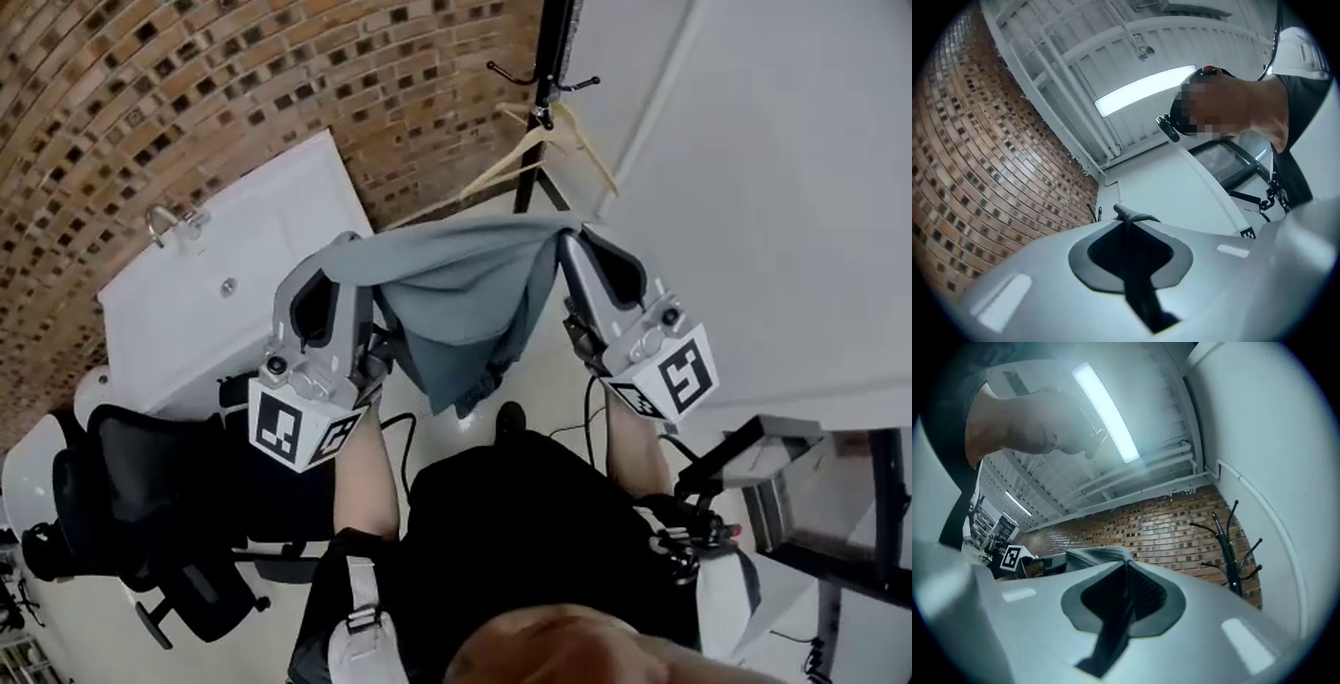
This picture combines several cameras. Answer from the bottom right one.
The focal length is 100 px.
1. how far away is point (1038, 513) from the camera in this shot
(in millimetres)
3181 millimetres.
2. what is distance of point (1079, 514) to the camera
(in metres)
2.135 metres.
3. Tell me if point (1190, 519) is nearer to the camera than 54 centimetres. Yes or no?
No.
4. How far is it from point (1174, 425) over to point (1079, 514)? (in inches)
93.2 inches.
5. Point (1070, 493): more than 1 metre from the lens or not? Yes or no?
Yes.
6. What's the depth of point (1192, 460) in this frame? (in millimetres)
1042 millimetres.
